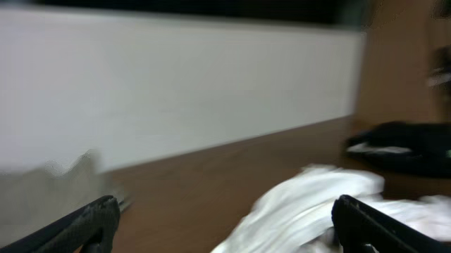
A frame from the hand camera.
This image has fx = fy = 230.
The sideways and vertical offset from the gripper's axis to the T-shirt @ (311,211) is 4.6 in to the right and 6.8 in down.
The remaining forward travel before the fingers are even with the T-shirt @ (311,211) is 6.4 in.
